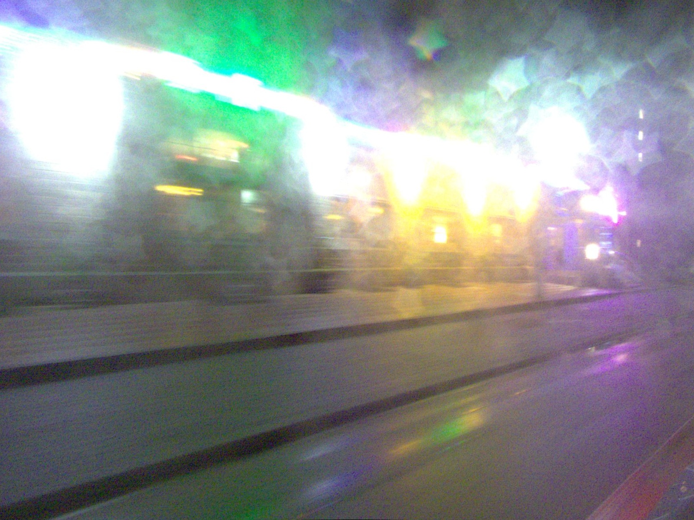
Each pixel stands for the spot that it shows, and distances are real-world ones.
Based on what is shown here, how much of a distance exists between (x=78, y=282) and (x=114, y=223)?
1243 millimetres

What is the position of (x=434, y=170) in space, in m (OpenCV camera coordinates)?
(3.13, -3.06, 15.27)

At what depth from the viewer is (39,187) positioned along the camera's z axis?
26.3ft

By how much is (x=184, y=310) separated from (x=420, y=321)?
4.62 m

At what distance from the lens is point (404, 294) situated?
11.8 metres

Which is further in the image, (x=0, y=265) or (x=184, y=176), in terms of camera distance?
(x=184, y=176)

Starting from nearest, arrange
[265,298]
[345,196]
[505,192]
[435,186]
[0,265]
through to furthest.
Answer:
[0,265] < [265,298] < [345,196] < [435,186] < [505,192]

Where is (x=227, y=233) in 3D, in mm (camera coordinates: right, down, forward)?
(-2836, -616, 10291)

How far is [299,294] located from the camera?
10914 millimetres

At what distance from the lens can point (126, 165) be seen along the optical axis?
8.55 m

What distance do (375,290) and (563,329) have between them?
516 centimetres

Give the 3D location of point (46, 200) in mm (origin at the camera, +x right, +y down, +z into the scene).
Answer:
(-5587, -1073, 8108)

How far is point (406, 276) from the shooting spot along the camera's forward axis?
564 inches

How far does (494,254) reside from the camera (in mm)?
17781

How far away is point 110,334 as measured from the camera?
20.1 ft

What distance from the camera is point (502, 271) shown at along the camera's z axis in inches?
711

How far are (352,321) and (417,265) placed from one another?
650 cm

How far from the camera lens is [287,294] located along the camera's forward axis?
10.8 m

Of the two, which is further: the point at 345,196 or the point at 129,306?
the point at 345,196

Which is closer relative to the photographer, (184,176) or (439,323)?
(439,323)

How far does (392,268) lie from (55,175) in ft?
30.2

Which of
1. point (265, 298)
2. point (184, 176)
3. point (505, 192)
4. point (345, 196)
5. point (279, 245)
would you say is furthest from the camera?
point (505, 192)

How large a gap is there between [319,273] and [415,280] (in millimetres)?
3589
